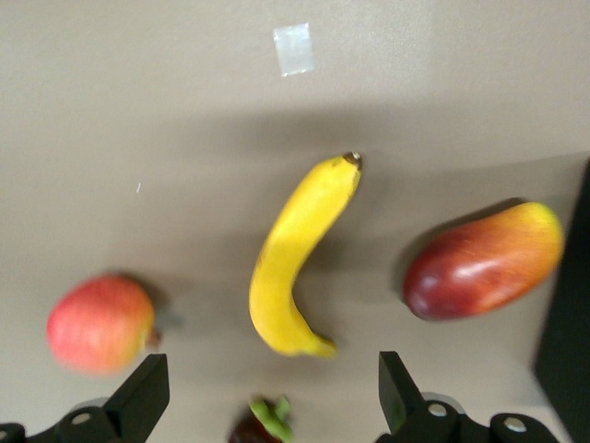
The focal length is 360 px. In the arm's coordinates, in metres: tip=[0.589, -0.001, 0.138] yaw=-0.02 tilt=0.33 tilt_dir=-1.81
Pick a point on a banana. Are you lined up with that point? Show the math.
Banana: pixel (295, 263)
Going straight down, the gripper lands at: (294, 251)
Error right in the picture ≈ 0.001 m
Error up in the picture ≈ -0.012 m
Picture right, in the arm's axes = (cos(yaw), sin(yaw)) = (cos(-0.02), sin(-0.02)) = (1.000, -0.020)
Picture up, in the arm's axes = (-sin(yaw), cos(yaw)) = (0.020, 1.000)
Move = error right × picture right + error up × picture up = 0.001 × (1.000, -0.020) + (-0.012) × (0.020, 1.000) = (0.001, -0.012) m
Target = tip + move = (0.589, -0.001) + (0.001, -0.012) = (0.590, -0.013) m
Length of the move = √(0.001² + (-0.012)²) = 0.012 m
Lined up (within 0.02 m)? 0.012 < 0.02, so yes
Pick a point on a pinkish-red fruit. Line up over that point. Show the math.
Pinkish-red fruit: pixel (100, 324)
Going straight down, the gripper lands at: (294, 251)
Error right in the picture ≈ -0.147 m
Error up in the picture ≈ -0.054 m
Picture right, in the arm's axes = (cos(yaw), sin(yaw)) = (cos(-0.02), sin(-0.02)) = (1.000, -0.020)
Picture up, in the arm's axes = (-sin(yaw), cos(yaw)) = (0.020, 1.000)
Move = error right × picture right + error up × picture up = -0.147 × (1.000, -0.020) + (-0.054) × (0.020, 1.000) = (-0.148, -0.051) m
Target = tip + move = (0.589, -0.001) + (-0.148, -0.051) = (0.441, -0.052) m
Length of the move = √((-0.148)² + (-0.051)²) = 0.157 m
Lined up to begin with (within 0.02 m)? 0.157 ≥ 0.02, so no
